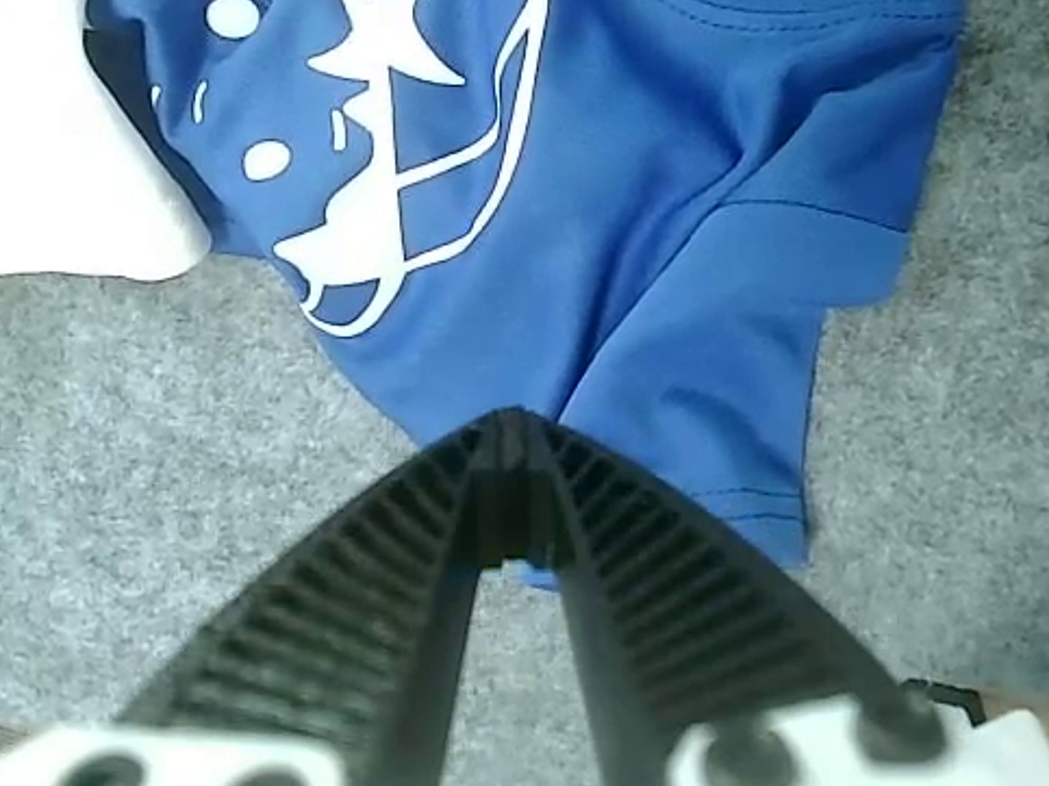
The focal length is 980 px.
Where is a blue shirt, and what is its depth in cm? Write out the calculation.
Pixel: (487, 42)
Opposite edges: (159, 155), (926, 155)
Apparent size = 926 - 159 = 767 px
Real size: about 17.9 cm
Depth = focal length * real size / apparent size = 980 * 17.9 / 767 = 22.9 cm
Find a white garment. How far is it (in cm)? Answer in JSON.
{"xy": [24, 172], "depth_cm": 23.7}
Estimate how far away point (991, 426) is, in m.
0.236
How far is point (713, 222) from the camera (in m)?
0.213
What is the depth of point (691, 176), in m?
0.222
